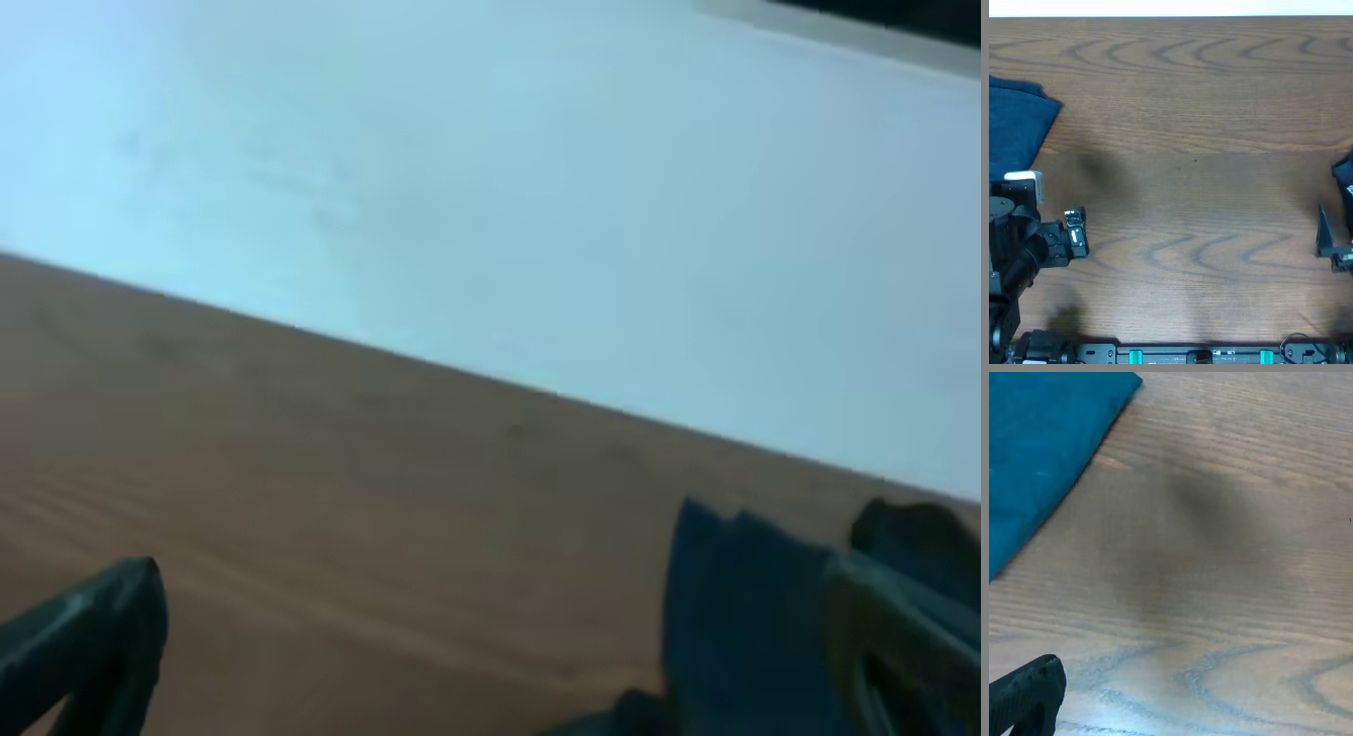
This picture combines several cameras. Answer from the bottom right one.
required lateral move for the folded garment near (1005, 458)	Left
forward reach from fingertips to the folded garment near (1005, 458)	9.3 in
